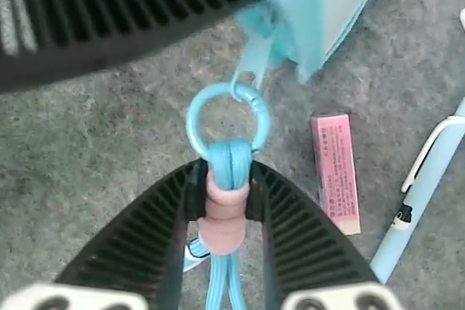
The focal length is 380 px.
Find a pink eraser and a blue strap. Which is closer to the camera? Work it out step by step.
Pink eraser: at (335, 172), depth ≈ 18.6 cm
Blue strap: at (226, 159), depth ≈ 12.5 cm
Compare the depths: 12.5 < 18.6
Answer: blue strap
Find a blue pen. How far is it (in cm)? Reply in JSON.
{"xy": [424, 189], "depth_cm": 20.0}
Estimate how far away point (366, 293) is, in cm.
7.8
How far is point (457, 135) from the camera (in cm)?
19.9
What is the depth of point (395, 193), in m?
0.21
